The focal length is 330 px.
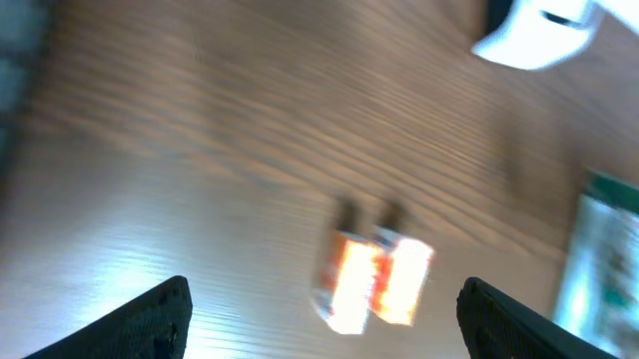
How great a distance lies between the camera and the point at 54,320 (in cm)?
23.5

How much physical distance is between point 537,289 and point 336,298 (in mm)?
317

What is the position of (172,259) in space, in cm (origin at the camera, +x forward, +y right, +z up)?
(26.0, -12.1, -6.4)

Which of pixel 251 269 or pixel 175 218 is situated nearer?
pixel 175 218

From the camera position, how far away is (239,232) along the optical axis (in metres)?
0.278

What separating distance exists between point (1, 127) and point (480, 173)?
1.402ft

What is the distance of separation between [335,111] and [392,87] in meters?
0.067

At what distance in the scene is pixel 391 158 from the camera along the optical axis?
0.328m

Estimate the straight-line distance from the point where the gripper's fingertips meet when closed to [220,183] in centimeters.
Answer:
19.6

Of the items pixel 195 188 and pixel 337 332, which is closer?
pixel 195 188

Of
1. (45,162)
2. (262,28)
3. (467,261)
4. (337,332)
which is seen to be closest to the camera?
(45,162)

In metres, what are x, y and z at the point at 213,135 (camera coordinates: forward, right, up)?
(0.265, -0.089, 0.037)

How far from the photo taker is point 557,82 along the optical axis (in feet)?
1.339

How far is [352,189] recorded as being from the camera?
0.314 m

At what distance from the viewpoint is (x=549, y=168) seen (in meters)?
0.413

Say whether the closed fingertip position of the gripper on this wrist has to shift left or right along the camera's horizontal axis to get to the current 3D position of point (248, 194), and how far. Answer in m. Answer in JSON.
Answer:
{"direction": "left", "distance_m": 0.062}

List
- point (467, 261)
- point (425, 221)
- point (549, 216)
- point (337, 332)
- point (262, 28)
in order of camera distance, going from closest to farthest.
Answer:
point (262, 28), point (337, 332), point (425, 221), point (467, 261), point (549, 216)

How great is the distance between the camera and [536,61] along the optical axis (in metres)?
0.360

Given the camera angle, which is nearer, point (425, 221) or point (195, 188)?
point (195, 188)

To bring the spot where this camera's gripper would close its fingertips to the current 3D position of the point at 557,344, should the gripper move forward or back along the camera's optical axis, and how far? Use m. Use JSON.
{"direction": "back", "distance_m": 0.037}

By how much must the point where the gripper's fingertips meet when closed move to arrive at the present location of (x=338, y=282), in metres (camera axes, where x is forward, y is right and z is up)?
(0.172, 0.015, -0.051)

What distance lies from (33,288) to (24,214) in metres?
0.053

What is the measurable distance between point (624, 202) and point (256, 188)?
1.786 feet

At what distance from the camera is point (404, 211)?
0.338 meters

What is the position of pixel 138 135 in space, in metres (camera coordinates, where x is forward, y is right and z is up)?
(0.246, -0.140, 0.034)

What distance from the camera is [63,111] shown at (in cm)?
22.8

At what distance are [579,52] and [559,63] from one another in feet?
0.138
